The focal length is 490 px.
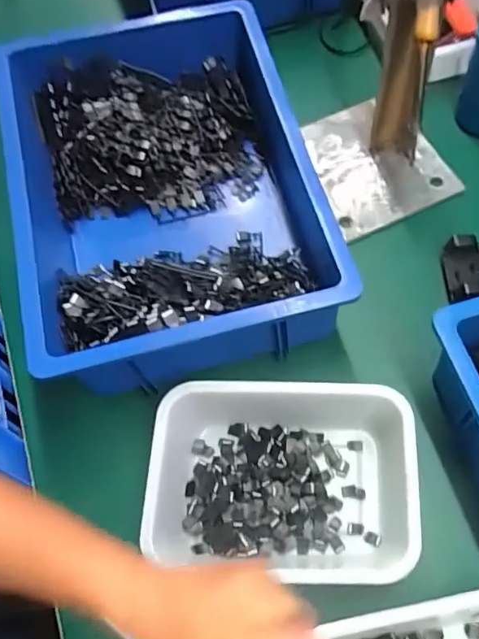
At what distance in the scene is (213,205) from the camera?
27.42 inches

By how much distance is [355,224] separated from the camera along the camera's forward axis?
65.2 centimetres

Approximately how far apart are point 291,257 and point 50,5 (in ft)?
3.041

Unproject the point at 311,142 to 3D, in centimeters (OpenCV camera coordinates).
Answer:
(10.4, -23.2, 71.7)

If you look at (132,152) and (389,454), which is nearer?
(389,454)

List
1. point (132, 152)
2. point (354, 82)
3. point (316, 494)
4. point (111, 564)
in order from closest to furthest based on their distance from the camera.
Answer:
point (111, 564) → point (316, 494) → point (132, 152) → point (354, 82)

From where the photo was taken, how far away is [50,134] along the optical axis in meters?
0.709

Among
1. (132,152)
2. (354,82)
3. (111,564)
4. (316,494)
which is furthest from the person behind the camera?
(354,82)

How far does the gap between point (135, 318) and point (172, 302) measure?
0.138 ft

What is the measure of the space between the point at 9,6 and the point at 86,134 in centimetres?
72.7

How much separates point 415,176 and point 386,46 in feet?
0.512

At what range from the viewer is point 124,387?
0.561 meters

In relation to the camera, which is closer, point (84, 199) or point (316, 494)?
point (316, 494)

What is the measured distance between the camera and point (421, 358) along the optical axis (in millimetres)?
724

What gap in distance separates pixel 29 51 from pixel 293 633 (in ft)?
2.381

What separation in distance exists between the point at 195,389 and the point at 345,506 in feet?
0.631

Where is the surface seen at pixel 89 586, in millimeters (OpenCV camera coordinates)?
(-81, 148, 264)

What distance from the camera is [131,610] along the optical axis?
256 millimetres

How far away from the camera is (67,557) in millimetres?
278

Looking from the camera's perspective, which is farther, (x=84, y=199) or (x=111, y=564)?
(x=84, y=199)

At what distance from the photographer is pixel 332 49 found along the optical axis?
837mm

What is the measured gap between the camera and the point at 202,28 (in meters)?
0.720

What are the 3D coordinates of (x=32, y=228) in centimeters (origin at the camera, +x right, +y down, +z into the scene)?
(-22.3, -9.1, 61.7)
